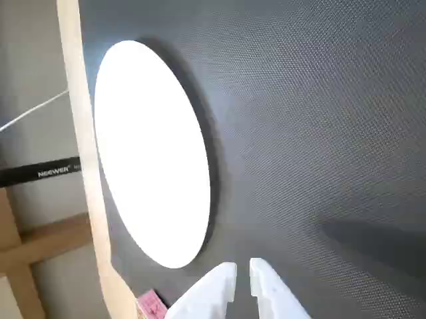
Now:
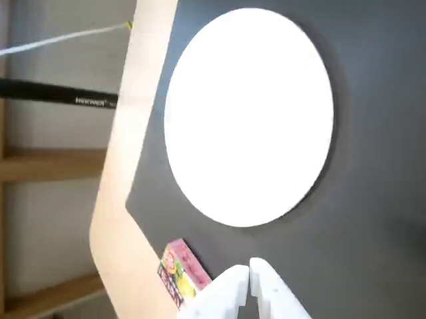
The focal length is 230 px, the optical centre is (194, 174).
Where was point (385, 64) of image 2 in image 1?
[201, 48]
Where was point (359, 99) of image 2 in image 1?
[195, 96]
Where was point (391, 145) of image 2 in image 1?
[240, 135]
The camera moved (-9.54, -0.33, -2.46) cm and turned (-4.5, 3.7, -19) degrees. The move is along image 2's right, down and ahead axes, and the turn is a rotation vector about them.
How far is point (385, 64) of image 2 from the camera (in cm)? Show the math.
In image 1: (201, 48)
Lens distortion: small
Corrected for the turn = (201, 48) rotated by (4.5, -3.7, 19) degrees = (232, 32)
Shift in x = 232 - 385 = -153 px
Pixels from centre = 232 - 194 = 38 px
Depth = (focal length × move right - pixels from centre × move ahead) / shift = (230 × (-9.54) - 38 × (-2.46)) / (-153) = (-2194.2 - (-93.48)) / (-153) = -2100.72 / (-153) = 13.7 cm
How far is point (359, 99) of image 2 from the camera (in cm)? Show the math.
In image 1: (195, 96)
Lens distortion: small
Corrected for the turn = (195, 96) rotated by (4.5, -3.7, 19) degrees = (209, 78)
Shift in x = 209 - 359 = -150 px
Pixels from centre = 209 - 194 = 15 px
Depth = (focal length × move right - pixels from centre × move ahead) / shift = (230 × (-9.54) - 15 × (-2.46)) / (-150) = (-2194.2 - (-36.9)) / (-150) = -2157.3 / (-150) = 14.4 cm
